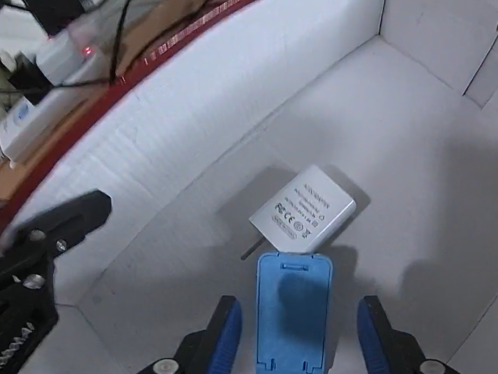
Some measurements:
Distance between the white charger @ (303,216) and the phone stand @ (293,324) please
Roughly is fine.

about 5 cm

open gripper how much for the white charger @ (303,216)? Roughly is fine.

about 5 cm

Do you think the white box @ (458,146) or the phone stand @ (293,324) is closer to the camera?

the phone stand

